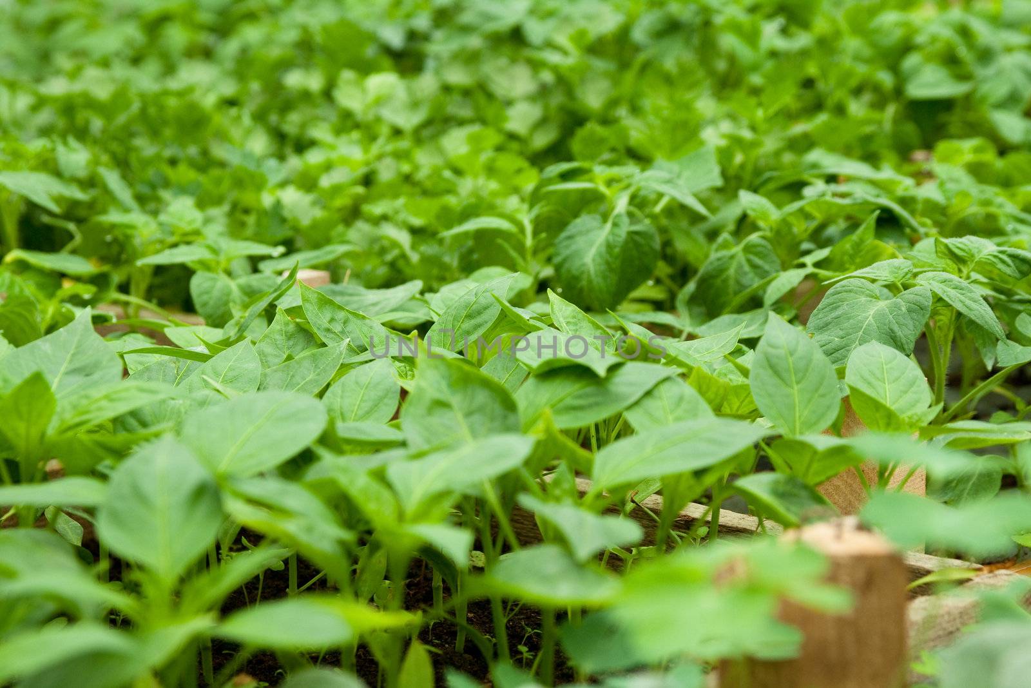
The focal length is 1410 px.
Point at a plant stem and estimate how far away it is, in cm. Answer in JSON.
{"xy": [935, 364], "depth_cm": 77.9}
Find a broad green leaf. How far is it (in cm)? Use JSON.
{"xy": [673, 451], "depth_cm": 57.3}
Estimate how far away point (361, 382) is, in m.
0.642
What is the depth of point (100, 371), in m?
0.629
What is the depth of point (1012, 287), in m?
0.787
